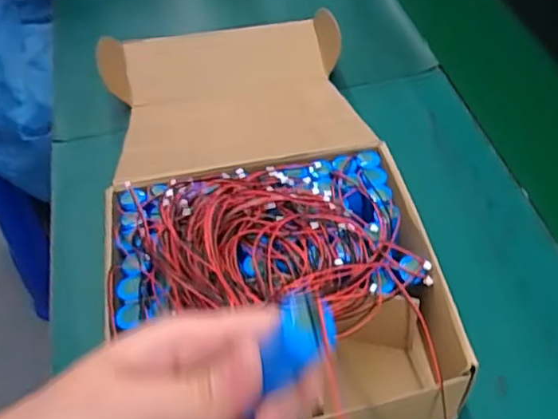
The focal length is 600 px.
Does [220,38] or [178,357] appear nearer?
[178,357]

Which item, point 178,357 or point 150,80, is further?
point 150,80

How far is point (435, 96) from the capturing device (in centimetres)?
59.5

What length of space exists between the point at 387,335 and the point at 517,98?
0.52 meters

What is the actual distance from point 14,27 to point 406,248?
2.439ft

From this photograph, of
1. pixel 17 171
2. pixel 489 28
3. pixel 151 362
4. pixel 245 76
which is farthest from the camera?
pixel 17 171

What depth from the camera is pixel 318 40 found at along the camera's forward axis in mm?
611

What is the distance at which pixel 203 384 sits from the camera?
0.21 meters

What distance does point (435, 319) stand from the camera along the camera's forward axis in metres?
0.37

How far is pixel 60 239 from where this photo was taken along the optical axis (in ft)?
1.82

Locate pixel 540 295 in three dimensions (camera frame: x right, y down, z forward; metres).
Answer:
(0.203, 0.067, 0.438)

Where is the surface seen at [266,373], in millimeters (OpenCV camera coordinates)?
(-4, 57, 208)

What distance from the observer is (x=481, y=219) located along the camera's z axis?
0.50m

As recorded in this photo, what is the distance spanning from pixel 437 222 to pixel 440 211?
11 millimetres

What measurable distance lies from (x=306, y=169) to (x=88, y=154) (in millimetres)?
234

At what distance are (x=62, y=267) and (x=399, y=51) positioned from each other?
1.300 ft

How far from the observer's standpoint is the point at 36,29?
90.3 cm

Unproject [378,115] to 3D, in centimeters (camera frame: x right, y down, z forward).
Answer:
(10.2, -9.6, 60.4)

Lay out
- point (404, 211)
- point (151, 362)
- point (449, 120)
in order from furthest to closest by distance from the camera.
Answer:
point (449, 120), point (404, 211), point (151, 362)

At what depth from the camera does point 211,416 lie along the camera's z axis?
0.21 m

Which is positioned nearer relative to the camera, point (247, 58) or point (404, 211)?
point (404, 211)

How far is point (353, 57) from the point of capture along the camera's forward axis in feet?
2.10
